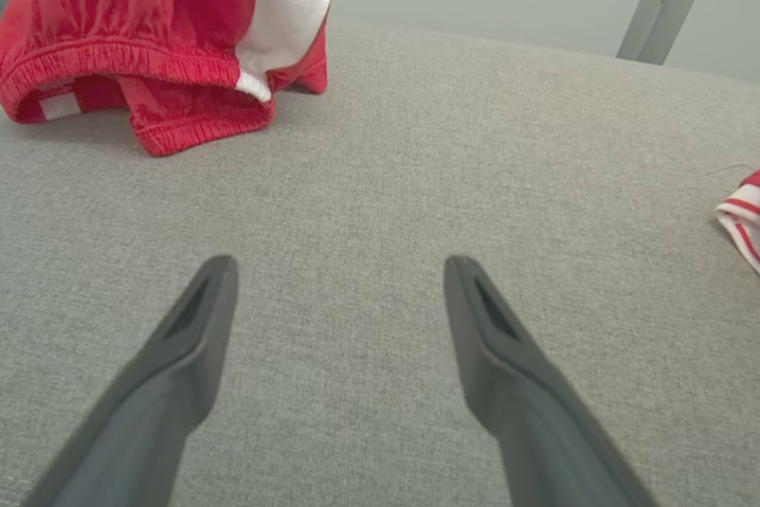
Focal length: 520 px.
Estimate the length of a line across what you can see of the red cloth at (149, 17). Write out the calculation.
True span ~ 18.2 cm
Edges: (2, 17), (324, 17)
Span in pixels = 324 - 2 = 322 px
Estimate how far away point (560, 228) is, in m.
0.263
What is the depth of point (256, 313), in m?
0.219
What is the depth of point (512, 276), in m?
0.240
